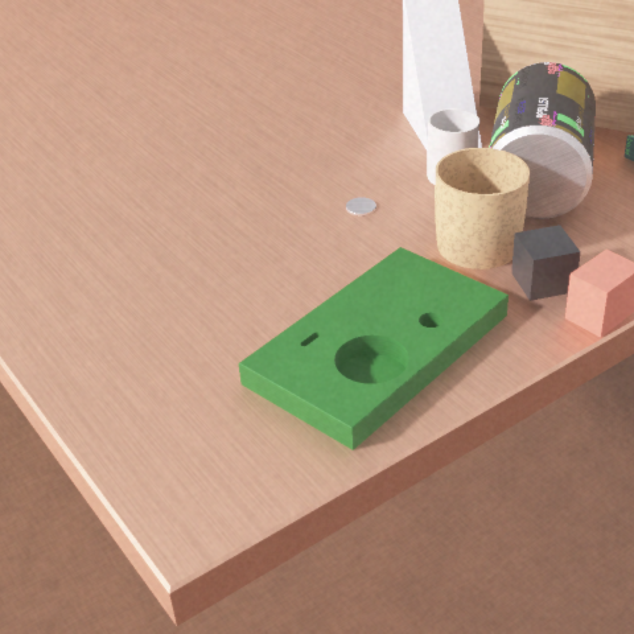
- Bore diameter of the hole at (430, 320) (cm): 1.5
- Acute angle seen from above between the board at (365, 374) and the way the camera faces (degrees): 44
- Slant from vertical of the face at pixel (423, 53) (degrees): 36
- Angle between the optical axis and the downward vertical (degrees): 52
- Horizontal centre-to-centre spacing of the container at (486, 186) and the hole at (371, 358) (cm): 15.6
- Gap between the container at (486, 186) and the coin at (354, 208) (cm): 5.6
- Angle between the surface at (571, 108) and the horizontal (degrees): 29
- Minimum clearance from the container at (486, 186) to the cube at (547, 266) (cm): 0.8
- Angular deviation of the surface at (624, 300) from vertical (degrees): 0
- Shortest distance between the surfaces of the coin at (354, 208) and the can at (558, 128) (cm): 8.3
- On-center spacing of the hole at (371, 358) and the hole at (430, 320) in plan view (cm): 5.0
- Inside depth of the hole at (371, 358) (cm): 1.5
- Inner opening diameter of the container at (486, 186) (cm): 5.8
